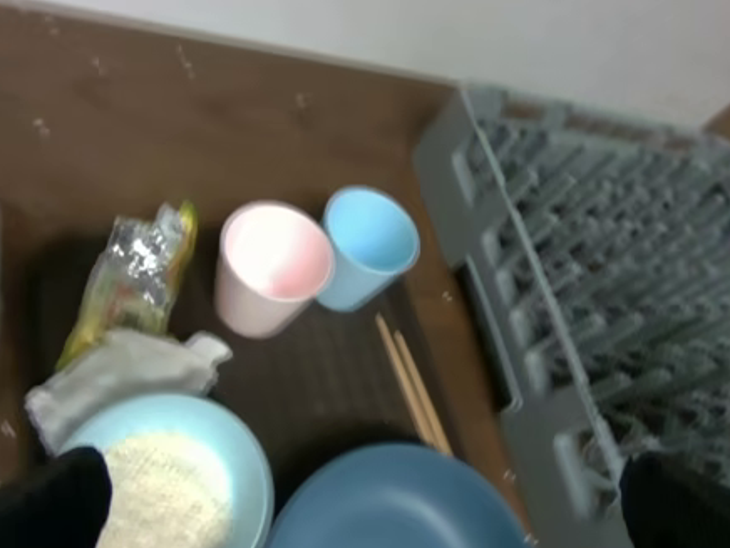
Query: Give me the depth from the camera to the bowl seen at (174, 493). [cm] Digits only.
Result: 33.0
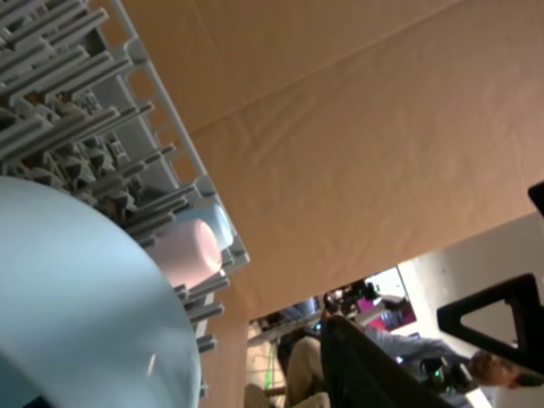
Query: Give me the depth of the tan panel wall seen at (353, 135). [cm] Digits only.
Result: 67.4
